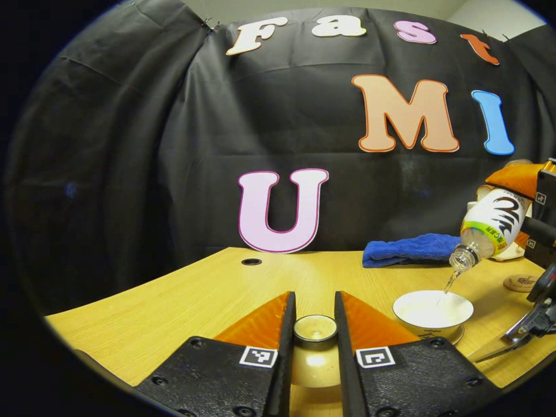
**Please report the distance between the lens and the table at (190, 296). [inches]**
About 12.6 inches from the camera.

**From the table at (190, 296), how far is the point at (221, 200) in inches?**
Around 17.8 inches, point to point.

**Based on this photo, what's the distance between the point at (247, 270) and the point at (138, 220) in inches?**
Best guess: 17.0 inches.

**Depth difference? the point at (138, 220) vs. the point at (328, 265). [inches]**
The point at (138, 220) is 4.2 inches farther back.

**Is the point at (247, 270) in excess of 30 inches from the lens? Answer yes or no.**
No

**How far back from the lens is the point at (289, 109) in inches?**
The camera is 26.6 inches from the point at (289, 109).

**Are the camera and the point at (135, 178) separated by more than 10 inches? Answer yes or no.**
Yes

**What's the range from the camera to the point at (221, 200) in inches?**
I'd estimate 28.5 inches.

